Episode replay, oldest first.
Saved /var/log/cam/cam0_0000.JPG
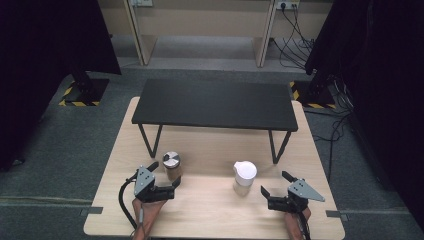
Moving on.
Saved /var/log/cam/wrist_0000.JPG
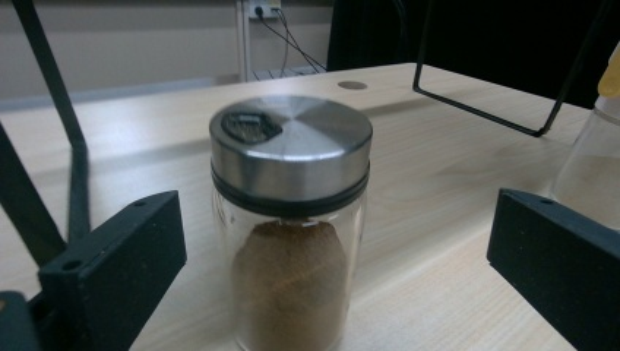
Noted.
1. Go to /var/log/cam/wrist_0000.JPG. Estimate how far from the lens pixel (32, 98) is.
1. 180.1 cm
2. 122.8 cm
2
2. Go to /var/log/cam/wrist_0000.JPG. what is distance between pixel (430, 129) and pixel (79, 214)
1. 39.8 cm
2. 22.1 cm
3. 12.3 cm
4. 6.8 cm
1
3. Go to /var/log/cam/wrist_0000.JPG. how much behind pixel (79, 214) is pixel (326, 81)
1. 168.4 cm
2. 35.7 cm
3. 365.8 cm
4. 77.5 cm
2
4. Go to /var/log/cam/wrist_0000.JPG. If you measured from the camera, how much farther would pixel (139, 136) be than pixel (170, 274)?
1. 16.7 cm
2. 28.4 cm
2
